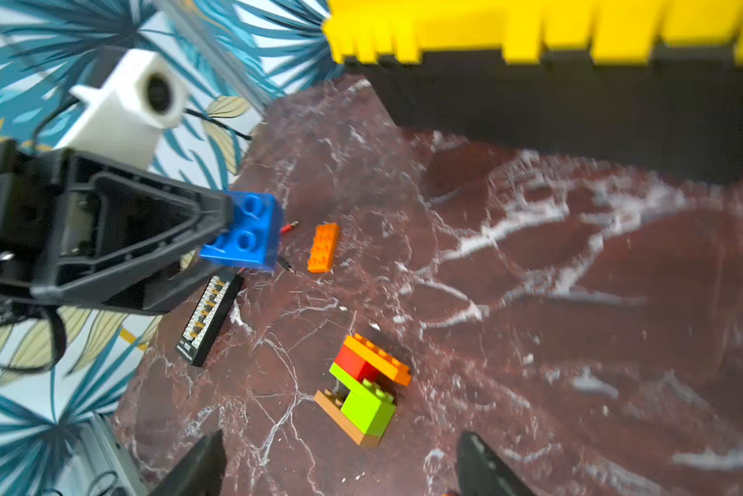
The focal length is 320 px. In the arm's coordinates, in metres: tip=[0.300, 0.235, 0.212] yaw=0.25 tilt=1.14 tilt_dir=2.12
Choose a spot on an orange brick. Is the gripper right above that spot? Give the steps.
Orange brick: at (396, 370)
Spot straight below the gripper: (485, 478)
Gap right in the picture: about -0.048 m
Gap up in the picture: about 0.073 m
Picture right, in the arm's axes = (cos(yaw), sin(yaw)) = (cos(0.25), sin(0.25)) = (0.969, 0.247)
Picture up, in the arm's axes = (-sin(yaw), cos(yaw)) = (-0.247, 0.969)
Move = gap right * picture right + gap up * picture up = -0.048 * (0.969, 0.247) + 0.073 * (-0.247, 0.969) = (-0.065, 0.059) m
Goal = tip + move = (0.300, 0.235) + (-0.065, 0.059) = (0.235, 0.294) m
Distance to move = sqrt((-0.065)^2 + 0.059^2) = 0.088 m
Lined up (within 0.02 m)? 0.088 >= 0.02, so no
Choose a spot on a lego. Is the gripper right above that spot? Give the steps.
Lego: at (246, 247)
Spot straight below the gripper: (485, 478)
Gap right in the picture: about -0.041 m
Gap up in the picture: about 0.078 m
Picture right, in the arm's axes = (cos(yaw), sin(yaw)) = (cos(0.25), sin(0.25)) = (0.969, 0.247)
Picture up, in the arm's axes = (-sin(yaw), cos(yaw)) = (-0.247, 0.969)
Move = gap right * picture right + gap up * picture up = -0.041 * (0.969, 0.247) + 0.078 * (-0.247, 0.969) = (-0.059, 0.065) m
Goal = tip + move = (0.300, 0.235) + (-0.059, 0.065) = (0.241, 0.300) m
Distance to move = sqrt((-0.059)^2 + 0.065^2) = 0.088 m
Lined up (within 0.02 m)? 0.088 >= 0.02, so no
